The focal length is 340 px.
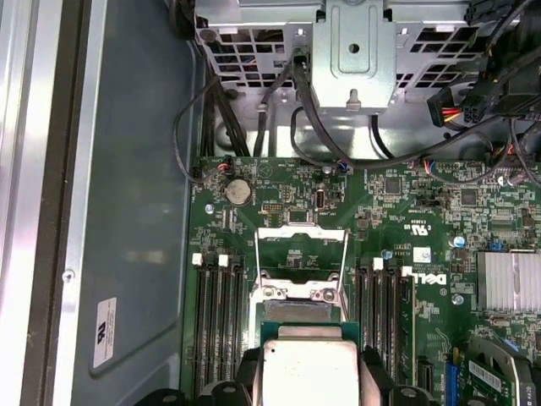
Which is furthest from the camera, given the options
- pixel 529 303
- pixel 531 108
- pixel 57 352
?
pixel 529 303

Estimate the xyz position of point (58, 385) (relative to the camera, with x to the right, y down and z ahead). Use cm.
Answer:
(-7.7, 6.5, 12.2)

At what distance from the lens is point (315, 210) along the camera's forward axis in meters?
0.266

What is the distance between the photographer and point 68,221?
0.417 ft

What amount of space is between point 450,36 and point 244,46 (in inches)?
4.99

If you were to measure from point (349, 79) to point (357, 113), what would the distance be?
0.80 inches

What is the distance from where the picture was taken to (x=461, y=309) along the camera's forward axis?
255mm

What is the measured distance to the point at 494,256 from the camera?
0.805 feet

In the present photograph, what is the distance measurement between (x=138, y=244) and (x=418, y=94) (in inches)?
9.59

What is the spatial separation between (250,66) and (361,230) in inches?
5.88

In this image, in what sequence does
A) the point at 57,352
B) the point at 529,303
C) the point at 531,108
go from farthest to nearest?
the point at 529,303
the point at 531,108
the point at 57,352

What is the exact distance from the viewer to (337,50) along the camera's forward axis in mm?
191

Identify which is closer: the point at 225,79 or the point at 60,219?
the point at 60,219

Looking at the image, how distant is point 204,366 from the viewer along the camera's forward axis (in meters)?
0.260

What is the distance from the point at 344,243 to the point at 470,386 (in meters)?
0.133

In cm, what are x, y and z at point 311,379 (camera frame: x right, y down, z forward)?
(1.9, 7.6, 14.7)

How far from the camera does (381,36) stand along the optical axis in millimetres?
191

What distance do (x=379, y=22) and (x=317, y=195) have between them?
4.93 inches

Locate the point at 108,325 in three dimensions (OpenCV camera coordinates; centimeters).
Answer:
(-8.3, 6.0, 17.1)

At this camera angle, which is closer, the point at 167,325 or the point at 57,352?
the point at 57,352

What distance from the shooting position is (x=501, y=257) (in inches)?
9.67

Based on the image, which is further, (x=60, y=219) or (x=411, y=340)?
(x=411, y=340)

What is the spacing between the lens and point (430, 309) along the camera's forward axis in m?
0.257
